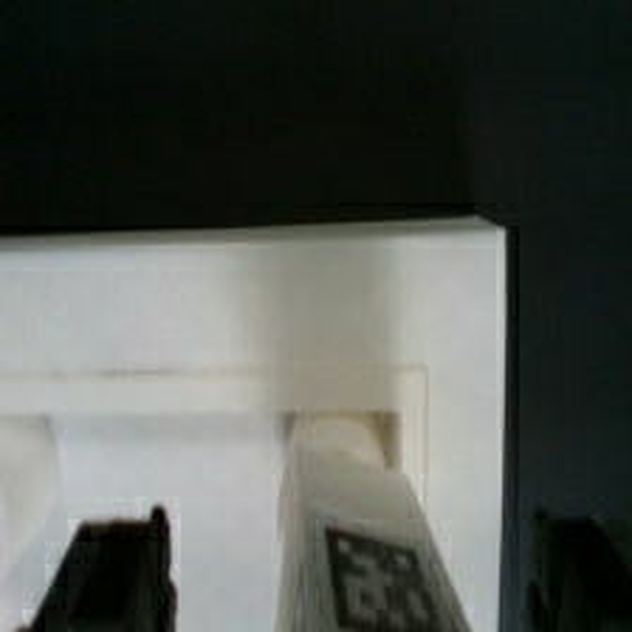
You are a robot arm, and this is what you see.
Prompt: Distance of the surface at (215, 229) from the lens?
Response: 14.6 centimetres

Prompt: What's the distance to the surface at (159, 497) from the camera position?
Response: 15.4 centimetres

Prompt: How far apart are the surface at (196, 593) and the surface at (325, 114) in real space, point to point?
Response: 10.3 centimetres

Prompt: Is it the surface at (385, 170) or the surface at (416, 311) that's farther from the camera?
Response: the surface at (385, 170)

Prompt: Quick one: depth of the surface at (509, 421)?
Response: 14.7 centimetres

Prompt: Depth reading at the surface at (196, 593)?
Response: 15.7 centimetres

